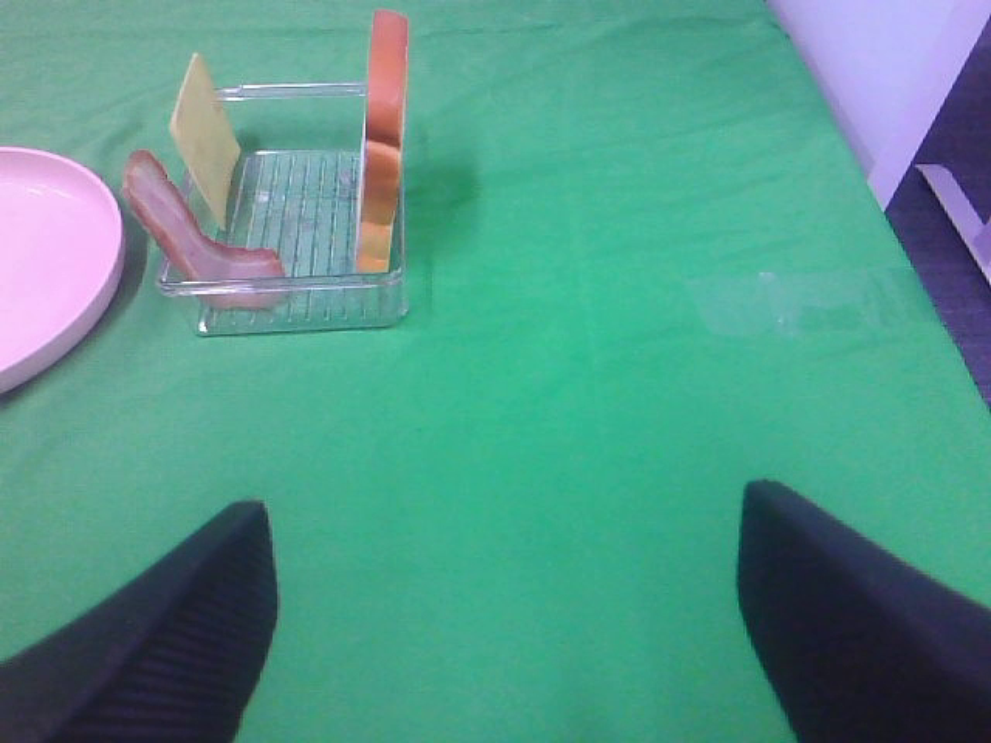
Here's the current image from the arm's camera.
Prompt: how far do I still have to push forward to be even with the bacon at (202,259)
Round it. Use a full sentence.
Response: Counting only the direction the gripper points, the bacon at (202,259) is ahead of the jaw tips by 34 cm.

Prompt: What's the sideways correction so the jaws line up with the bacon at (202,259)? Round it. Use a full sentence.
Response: The off-center distance of the bacon at (202,259) from the gripper centerline is 16 cm left.

